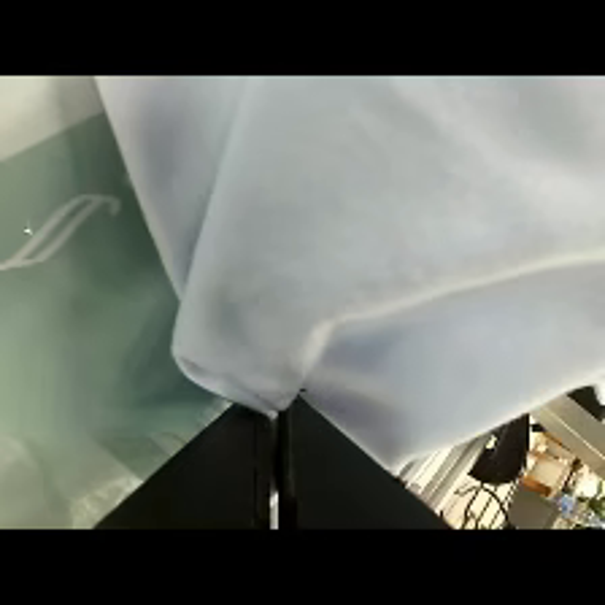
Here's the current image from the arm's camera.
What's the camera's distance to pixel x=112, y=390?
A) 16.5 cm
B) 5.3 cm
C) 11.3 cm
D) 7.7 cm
A)
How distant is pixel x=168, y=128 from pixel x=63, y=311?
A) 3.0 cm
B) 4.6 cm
B)
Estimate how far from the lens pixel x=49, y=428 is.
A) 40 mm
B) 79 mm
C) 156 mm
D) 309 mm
C)
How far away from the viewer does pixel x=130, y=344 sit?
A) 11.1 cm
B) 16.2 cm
B)
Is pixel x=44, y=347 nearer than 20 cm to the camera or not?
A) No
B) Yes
B)
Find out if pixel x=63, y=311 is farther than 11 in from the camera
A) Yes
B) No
B)
